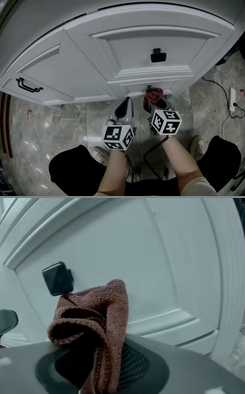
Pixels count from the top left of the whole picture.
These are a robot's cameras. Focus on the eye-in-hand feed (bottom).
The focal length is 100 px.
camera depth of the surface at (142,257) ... 8.4 cm
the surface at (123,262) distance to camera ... 8.7 cm
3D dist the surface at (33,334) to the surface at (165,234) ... 24.7 cm
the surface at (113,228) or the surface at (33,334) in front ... the surface at (113,228)
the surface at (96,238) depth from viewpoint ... 7.9 cm
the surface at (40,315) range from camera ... 12.2 cm
